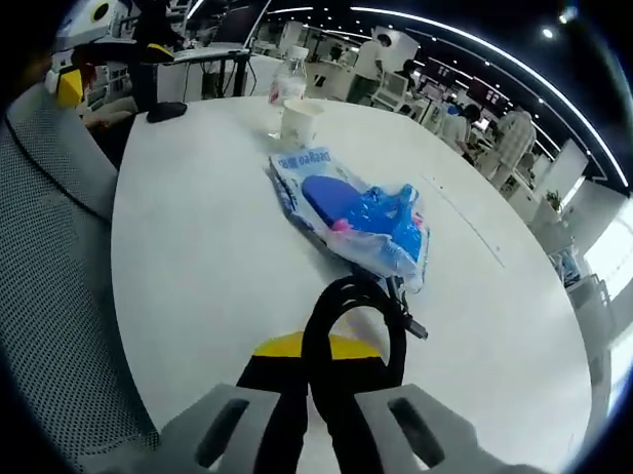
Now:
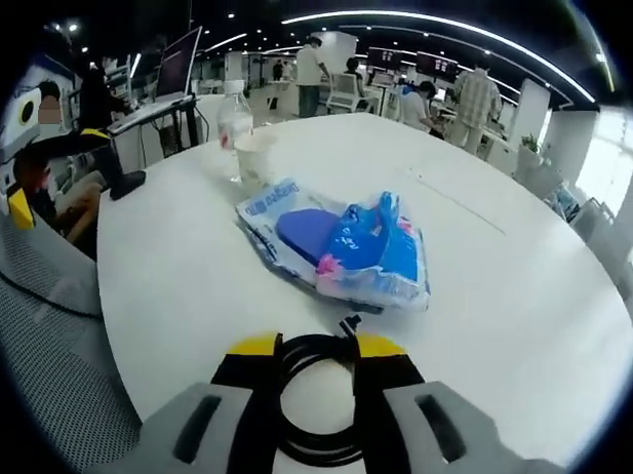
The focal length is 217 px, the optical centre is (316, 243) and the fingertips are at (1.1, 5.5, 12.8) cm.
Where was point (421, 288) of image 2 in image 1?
[419, 274]
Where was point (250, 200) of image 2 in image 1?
[285, 155]
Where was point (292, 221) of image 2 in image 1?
[318, 183]
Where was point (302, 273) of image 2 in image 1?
[316, 227]
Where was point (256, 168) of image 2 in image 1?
[299, 129]
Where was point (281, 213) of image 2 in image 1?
[309, 175]
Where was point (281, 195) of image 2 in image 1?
[314, 159]
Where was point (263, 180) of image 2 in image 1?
[301, 141]
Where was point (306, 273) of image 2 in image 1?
[320, 229]
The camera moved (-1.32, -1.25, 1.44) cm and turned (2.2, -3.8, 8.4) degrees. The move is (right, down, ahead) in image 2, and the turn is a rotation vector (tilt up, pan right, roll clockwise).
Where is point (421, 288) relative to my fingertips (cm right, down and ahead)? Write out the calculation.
In image 1: (419, 274)
Lens distortion: too large to triangulate
Estimated depth ≈ 14.8 cm
Right of the camera ≈ 8.0 cm
Down from the camera ≈ 3.4 cm
Offset = (right, down, depth) - fingertips = (8.0, 3.4, 14.8) - (1.1, 5.5, 12.8) = (6.9, -2.1, 2.0) cm
If I closed now, would that point be between the fingertips? no
